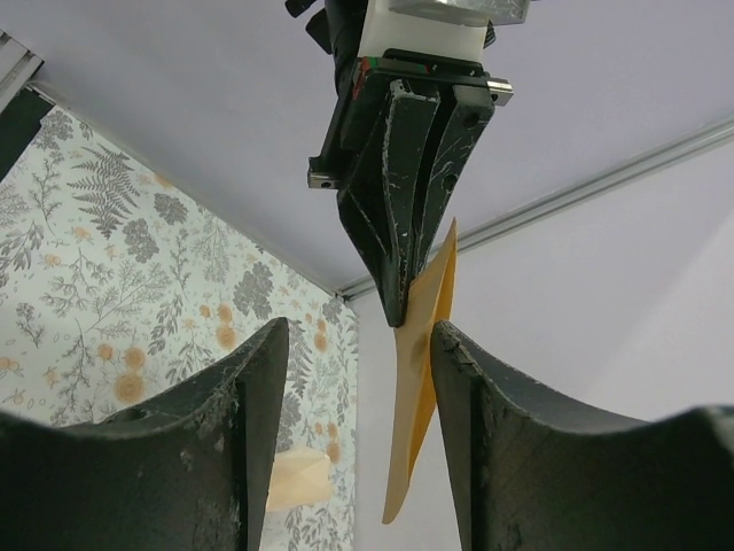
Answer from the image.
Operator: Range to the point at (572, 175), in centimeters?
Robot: Estimated at 83.3 cm.
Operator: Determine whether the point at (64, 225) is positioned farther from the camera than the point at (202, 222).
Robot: No
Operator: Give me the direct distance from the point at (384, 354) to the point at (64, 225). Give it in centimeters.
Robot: About 63.1 cm.
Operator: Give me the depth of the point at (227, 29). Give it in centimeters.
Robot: Its depth is about 61.1 cm.
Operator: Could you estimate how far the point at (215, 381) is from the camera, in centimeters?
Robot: Close to 9.4 cm.
